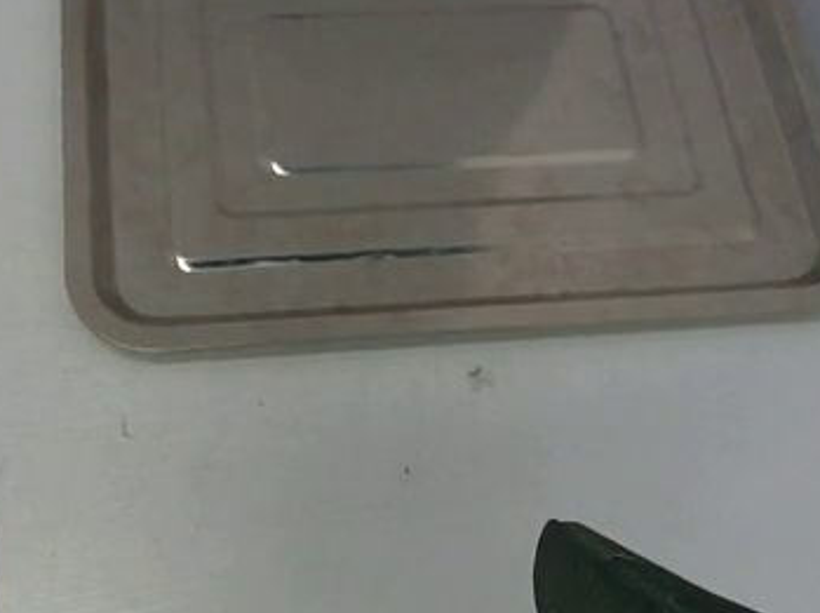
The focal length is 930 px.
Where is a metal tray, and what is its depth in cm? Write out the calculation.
Position in the image: (386, 102)
Opposite edges: (65, 112), (819, 85)
Apparent size = sqrt((819 - 65)**2 + (112 - 85)**2) = 754 px
Real size ~ 35.0 cm
Depth = focal length * real size / apparent size = 930 * 35.0 / 754 = 43.2 cm
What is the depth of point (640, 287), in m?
0.40
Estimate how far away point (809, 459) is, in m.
0.38
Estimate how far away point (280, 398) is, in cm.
37.4
